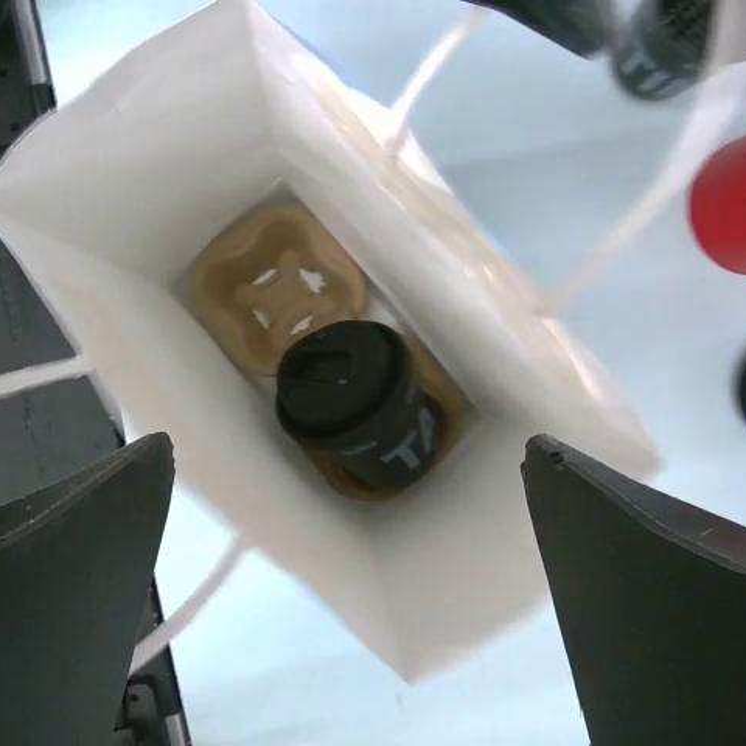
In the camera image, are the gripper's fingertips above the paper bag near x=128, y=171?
no
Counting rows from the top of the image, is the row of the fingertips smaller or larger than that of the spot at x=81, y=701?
smaller
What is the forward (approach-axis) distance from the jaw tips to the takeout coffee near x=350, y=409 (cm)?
12.0 cm
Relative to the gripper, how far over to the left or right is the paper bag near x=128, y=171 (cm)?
left by 9.2 cm
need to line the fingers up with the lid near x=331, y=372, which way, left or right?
left
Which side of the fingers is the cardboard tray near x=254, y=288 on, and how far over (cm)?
left by 7.0 cm
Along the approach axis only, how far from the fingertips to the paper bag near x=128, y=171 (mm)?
145 mm
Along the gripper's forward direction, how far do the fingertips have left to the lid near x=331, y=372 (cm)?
14.7 cm
